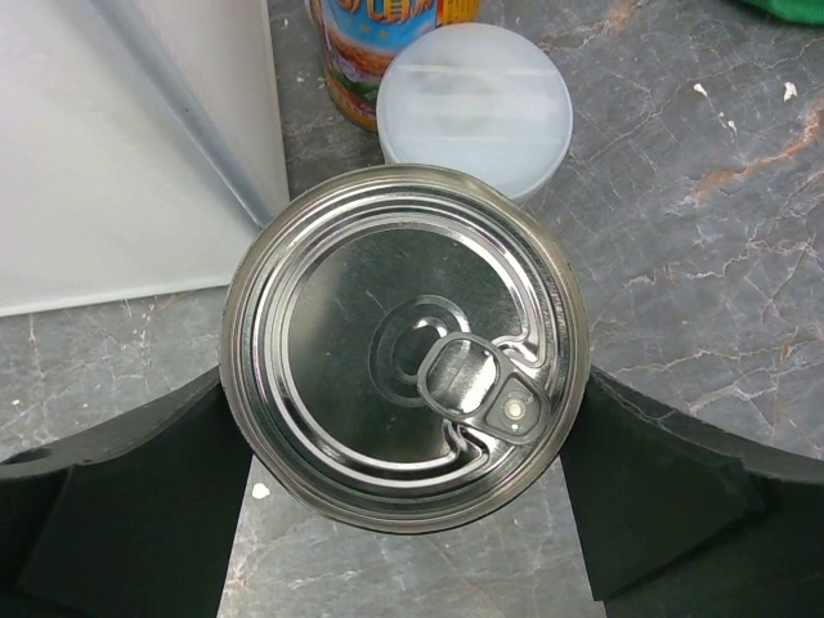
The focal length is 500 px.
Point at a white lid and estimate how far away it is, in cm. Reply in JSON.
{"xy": [473, 102], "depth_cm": 17.1}
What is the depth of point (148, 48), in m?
0.087
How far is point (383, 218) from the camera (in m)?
0.104
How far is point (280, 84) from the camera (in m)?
0.245
